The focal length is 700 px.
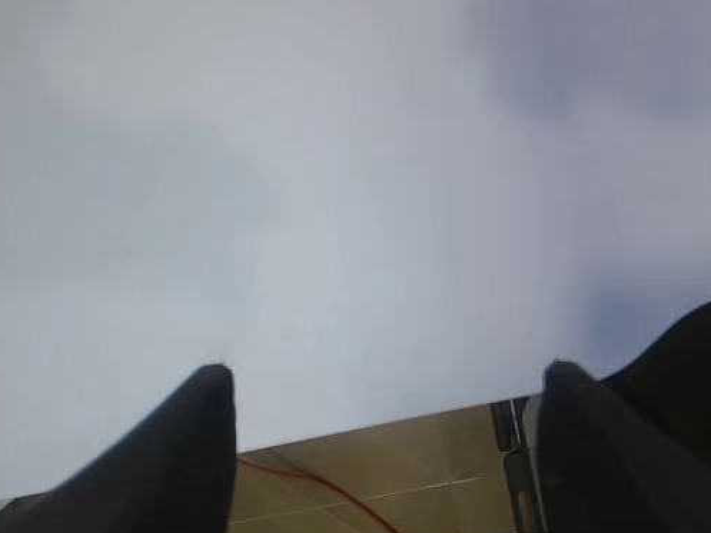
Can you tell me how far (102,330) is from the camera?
319mm

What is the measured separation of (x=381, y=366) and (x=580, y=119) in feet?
0.432

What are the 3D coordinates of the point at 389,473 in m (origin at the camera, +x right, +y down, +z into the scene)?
(0.058, 0.349, 1.212)

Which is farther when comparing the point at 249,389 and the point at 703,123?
the point at 249,389

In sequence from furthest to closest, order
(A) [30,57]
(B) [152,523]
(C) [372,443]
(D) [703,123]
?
(C) [372,443]
(A) [30,57]
(D) [703,123]
(B) [152,523]

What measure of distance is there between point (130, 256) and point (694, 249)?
237mm

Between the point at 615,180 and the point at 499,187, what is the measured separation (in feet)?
0.151

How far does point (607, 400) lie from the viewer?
0.102 meters

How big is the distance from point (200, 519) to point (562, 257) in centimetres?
21.7

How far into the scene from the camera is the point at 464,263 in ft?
0.964

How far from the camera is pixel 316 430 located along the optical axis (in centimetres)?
31.2

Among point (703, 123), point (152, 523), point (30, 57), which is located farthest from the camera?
point (30, 57)

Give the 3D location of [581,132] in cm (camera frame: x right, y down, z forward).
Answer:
(9.1, -5.4, 28.0)

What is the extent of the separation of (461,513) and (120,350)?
100.0 cm

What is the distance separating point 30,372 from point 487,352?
0.669 feet

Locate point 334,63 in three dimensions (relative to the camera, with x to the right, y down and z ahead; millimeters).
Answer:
(-9, -85, 289)

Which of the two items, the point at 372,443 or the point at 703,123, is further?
the point at 372,443

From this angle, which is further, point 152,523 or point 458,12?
point 458,12

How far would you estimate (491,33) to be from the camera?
0.279 m

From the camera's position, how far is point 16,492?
0.336m

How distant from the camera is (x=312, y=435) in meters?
0.313

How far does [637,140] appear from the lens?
278 millimetres

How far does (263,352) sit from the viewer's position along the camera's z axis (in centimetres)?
31.0
